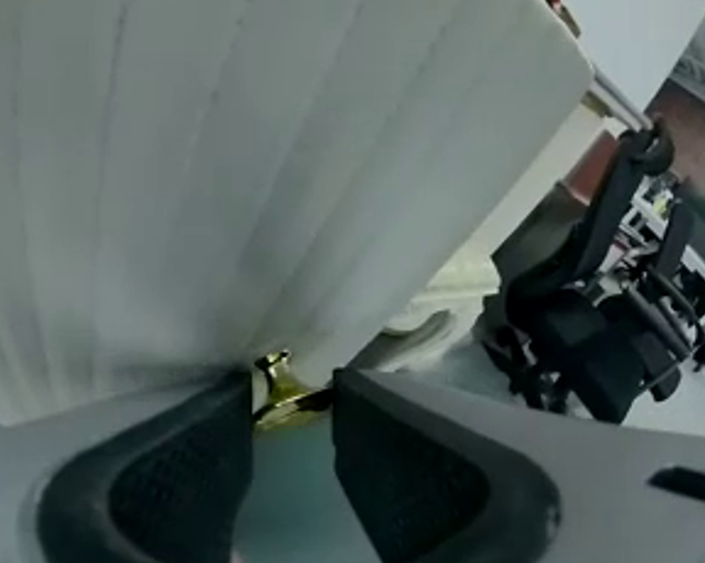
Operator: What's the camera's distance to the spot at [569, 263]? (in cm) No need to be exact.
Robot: 115 centimetres.
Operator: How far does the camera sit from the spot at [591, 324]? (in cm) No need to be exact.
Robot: 131 centimetres.
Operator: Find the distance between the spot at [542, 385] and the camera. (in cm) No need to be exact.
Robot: About 143 centimetres.
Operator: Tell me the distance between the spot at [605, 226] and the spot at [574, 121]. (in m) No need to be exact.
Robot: 0.69 metres or so.
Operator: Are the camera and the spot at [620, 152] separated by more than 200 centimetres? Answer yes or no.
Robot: no
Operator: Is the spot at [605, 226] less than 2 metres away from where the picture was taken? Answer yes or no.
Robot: yes
